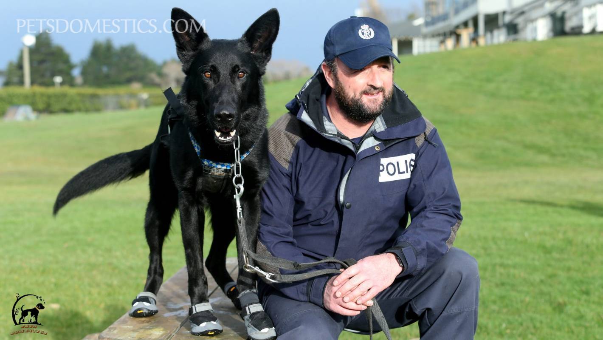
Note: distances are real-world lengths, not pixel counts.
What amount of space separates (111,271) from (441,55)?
26.8m

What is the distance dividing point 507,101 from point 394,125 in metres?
21.4

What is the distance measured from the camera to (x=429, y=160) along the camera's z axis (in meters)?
2.54

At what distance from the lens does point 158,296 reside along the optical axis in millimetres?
3084

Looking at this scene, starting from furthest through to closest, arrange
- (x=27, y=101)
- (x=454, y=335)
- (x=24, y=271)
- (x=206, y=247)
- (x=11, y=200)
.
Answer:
(x=27, y=101) > (x=11, y=200) > (x=206, y=247) > (x=24, y=271) > (x=454, y=335)

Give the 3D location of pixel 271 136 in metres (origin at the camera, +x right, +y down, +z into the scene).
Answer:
(-0.14, -0.15, 2.71)

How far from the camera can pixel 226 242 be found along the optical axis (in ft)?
9.80

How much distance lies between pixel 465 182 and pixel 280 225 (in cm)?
1087

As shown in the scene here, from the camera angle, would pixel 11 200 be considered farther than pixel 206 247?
Yes

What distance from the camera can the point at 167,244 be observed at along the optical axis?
7281mm

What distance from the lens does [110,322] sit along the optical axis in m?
4.26

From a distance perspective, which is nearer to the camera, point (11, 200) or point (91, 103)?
point (11, 200)

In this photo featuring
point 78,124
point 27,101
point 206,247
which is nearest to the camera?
point 206,247

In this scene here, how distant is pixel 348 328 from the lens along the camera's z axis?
104 inches

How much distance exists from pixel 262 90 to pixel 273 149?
0.95ft

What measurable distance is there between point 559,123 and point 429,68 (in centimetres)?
924

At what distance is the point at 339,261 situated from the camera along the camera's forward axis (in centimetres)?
235

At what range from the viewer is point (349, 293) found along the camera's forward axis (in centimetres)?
228

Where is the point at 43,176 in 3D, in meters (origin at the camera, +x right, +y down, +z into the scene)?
(-6.52, 0.16, 14.95)

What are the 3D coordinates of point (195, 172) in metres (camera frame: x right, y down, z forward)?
(-0.45, 0.01, 2.52)

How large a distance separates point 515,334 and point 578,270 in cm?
198

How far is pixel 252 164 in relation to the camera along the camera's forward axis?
2557 millimetres

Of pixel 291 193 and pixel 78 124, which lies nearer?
pixel 291 193
